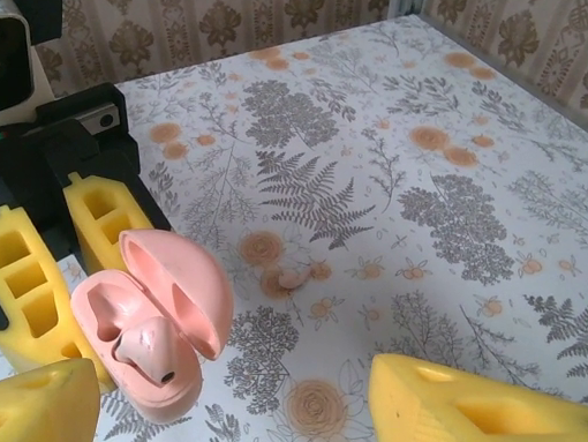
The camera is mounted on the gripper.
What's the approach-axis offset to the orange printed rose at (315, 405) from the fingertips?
Estimated 15.6 centimetres.
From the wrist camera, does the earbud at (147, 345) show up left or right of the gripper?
left
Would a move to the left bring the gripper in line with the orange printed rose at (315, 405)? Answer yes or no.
No
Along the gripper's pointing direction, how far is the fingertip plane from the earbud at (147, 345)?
1.7 centimetres from the fingertips.
